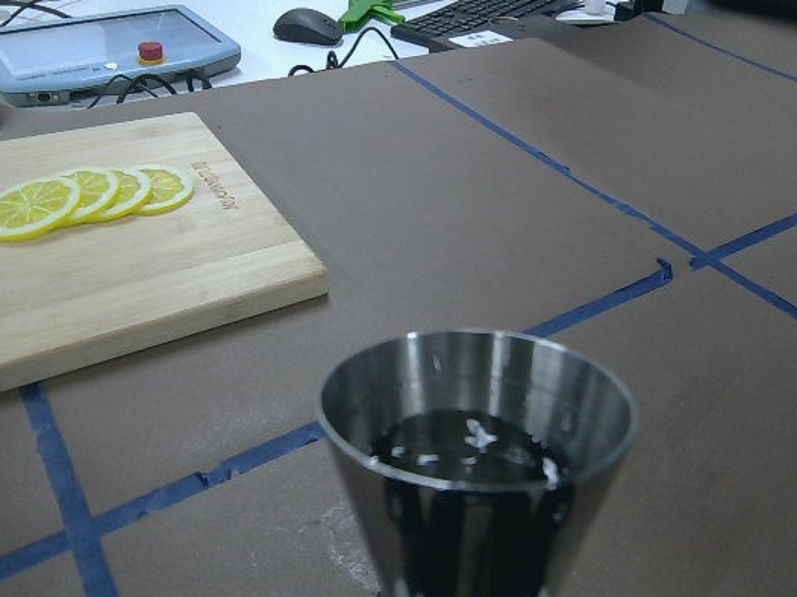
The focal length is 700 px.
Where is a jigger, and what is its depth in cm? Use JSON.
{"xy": [481, 443], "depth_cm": 13.1}
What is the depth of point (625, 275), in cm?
44.6
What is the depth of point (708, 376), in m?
0.374
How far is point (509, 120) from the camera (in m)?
0.632
